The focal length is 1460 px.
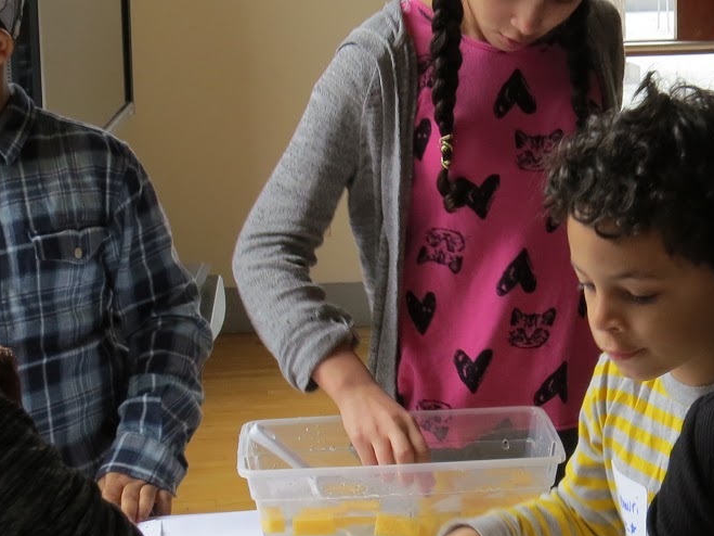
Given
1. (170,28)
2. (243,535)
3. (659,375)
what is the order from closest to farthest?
(659,375) → (243,535) → (170,28)

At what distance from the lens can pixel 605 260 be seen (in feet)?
5.24

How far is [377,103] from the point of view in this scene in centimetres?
201

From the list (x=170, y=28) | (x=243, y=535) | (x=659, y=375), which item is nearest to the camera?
(x=659, y=375)

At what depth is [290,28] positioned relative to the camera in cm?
600

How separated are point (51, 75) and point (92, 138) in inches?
72.7

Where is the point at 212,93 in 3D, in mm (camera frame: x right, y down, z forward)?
(-593, -716, 6057)

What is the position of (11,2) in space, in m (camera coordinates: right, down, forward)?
(-0.44, -0.33, 1.87)

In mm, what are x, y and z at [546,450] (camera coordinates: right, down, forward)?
(243, 234, 1861)

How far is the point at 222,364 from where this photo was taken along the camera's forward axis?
572cm

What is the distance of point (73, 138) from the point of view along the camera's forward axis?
2.00 meters

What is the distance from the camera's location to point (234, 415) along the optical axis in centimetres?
504

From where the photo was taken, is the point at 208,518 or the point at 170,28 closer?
the point at 208,518

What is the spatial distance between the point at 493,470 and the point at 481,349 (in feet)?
0.97

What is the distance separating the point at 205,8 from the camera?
6.00 meters

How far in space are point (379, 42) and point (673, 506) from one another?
88 centimetres

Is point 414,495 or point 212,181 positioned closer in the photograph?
point 414,495

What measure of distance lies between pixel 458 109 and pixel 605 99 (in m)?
0.21

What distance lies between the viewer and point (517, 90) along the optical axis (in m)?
2.01

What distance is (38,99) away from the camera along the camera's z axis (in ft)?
11.6

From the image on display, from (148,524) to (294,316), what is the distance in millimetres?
340

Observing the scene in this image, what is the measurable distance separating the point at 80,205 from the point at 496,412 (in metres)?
0.62

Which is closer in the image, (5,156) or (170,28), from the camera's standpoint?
(5,156)
